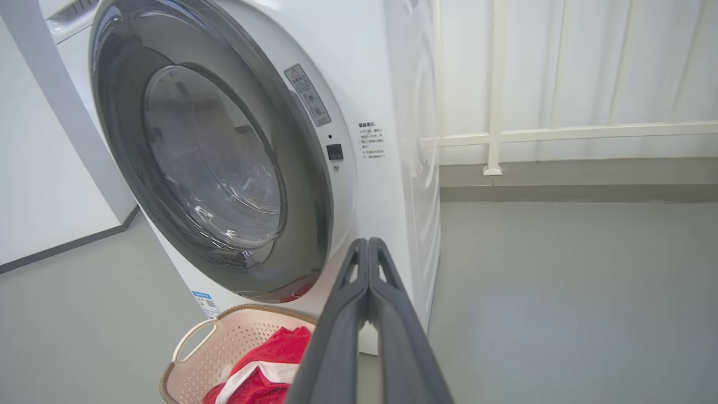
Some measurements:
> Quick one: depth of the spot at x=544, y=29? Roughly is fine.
84 centimeters, roughly.
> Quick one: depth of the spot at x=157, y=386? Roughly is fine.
59 centimeters, roughly.
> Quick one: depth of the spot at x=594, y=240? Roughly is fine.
77 centimeters, roughly.
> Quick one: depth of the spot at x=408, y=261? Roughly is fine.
40 centimeters, roughly.
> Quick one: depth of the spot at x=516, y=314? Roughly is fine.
60 centimeters, roughly.
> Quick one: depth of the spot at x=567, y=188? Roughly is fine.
96 centimeters, roughly.
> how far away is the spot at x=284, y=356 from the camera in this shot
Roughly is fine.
It's 47 centimeters away.
